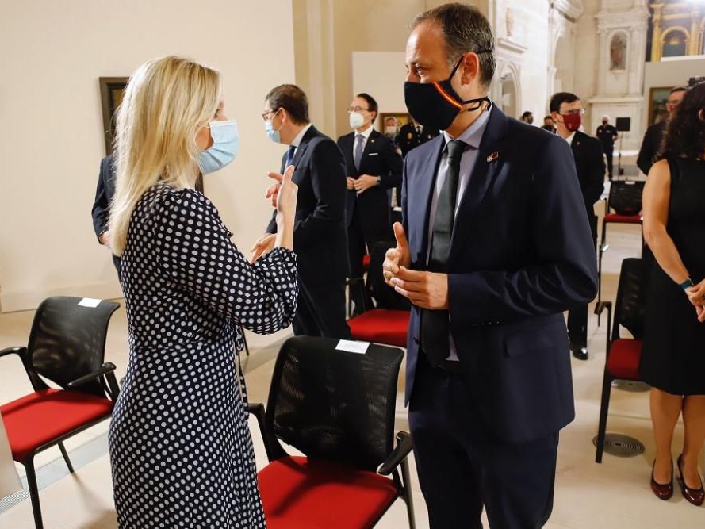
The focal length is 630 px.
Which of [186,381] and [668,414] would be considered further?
[668,414]

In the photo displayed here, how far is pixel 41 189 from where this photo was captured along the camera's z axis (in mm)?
6503

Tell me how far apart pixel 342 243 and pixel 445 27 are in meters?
2.30

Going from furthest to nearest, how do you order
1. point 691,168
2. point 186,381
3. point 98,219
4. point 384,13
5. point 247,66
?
point 384,13 → point 247,66 → point 98,219 → point 691,168 → point 186,381

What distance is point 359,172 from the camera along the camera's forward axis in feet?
18.9

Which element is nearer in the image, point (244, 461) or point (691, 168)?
point (244, 461)

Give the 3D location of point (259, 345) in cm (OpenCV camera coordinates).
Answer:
(-77, 68, 531)

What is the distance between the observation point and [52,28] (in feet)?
20.7

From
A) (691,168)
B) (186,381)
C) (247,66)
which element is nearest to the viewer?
(186,381)

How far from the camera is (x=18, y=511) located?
9.86ft

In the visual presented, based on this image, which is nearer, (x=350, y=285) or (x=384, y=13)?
(x=350, y=285)

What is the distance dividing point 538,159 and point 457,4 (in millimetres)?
459

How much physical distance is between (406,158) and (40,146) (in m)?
5.69

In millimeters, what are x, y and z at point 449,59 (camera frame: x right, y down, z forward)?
(239, -505, 1564)

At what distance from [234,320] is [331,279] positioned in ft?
7.54

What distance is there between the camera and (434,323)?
1608mm

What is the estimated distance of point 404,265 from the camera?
168 centimetres

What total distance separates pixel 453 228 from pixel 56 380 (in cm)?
230

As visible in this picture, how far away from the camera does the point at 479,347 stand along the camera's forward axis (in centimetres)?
157

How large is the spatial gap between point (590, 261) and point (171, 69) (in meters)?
1.08

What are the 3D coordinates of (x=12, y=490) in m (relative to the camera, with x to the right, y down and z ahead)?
(-1.16, 0.77, 2.19)

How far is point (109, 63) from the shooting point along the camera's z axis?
6.60m

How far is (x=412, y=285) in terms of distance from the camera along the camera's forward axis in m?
1.53
